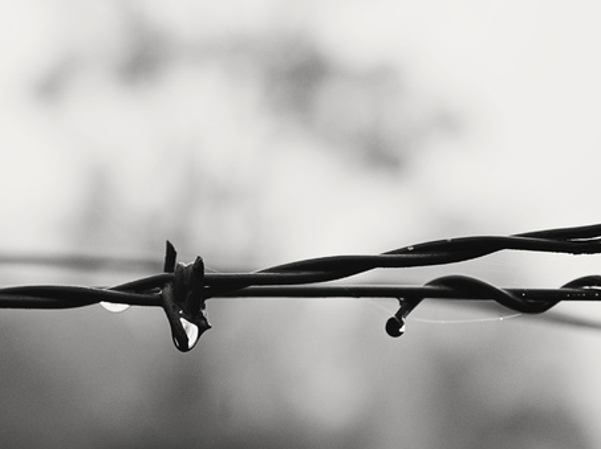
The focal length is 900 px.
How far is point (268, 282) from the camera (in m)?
0.195
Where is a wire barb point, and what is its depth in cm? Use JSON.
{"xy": [185, 301], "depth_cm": 19.3}
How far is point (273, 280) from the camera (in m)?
0.195
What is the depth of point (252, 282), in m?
0.195
